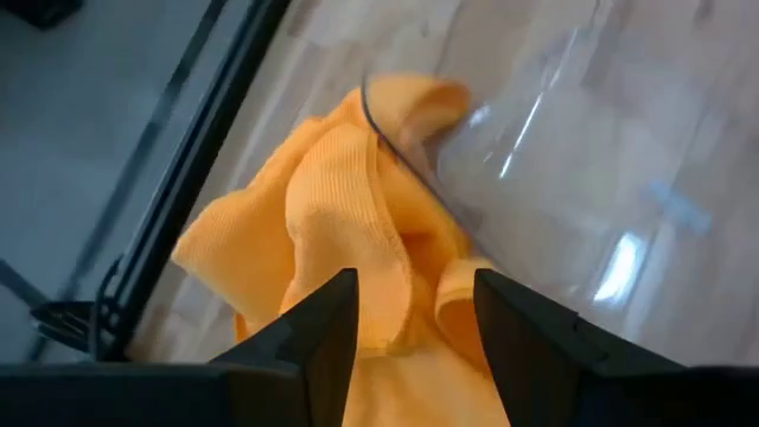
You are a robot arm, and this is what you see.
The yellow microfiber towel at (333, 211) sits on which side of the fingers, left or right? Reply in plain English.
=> That's left.
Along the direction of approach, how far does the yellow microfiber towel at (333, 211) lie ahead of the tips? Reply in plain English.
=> 3.2 in in the pointing direction.
